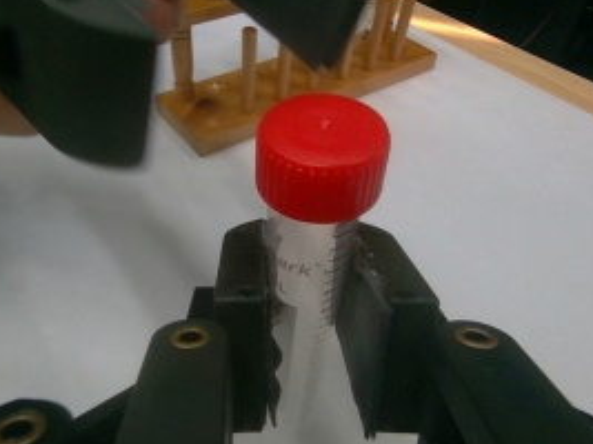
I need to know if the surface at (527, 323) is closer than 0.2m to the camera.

no

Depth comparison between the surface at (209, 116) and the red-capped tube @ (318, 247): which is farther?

the surface at (209, 116)

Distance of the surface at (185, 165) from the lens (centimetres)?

32.2cm

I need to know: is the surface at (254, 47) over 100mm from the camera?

yes

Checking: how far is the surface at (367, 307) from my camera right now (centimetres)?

8.2cm

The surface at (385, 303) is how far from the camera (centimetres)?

7.7cm

